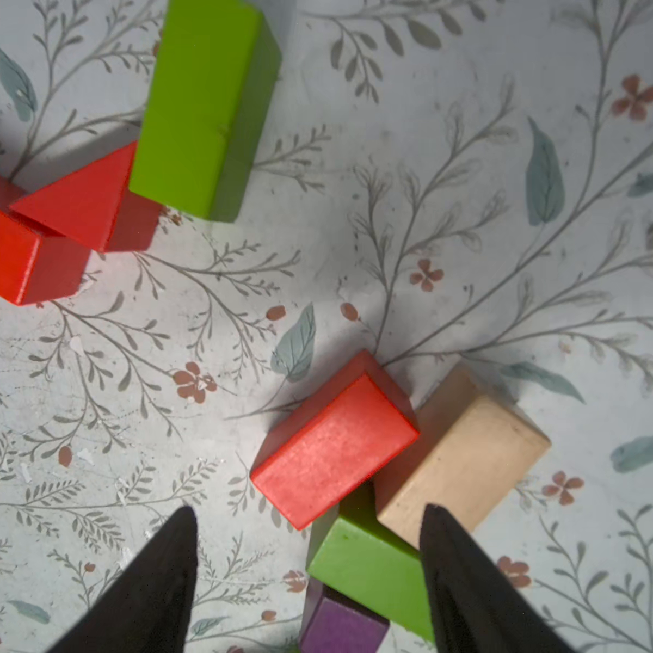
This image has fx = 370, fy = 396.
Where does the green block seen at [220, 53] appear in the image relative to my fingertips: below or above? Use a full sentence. In the image, the green block seen at [220, 53] is above the fingertips.
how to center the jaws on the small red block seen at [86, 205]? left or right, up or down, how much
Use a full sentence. The in-plane displacement between the gripper axis and the small red block seen at [86, 205] amounts to 8.2 cm left and 6.4 cm up.
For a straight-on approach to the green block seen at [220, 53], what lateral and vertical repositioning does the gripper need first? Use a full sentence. Aligning the claw with the green block seen at [220, 53] in the gripper's own frame takes 3.0 cm left and 10.6 cm up.
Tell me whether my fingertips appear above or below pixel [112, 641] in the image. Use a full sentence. The fingertips appear above pixel [112, 641] in the image.
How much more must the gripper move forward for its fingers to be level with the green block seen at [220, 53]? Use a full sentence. The fingertips would draw even with the green block seen at [220, 53] after a forward move of 7.3 cm.
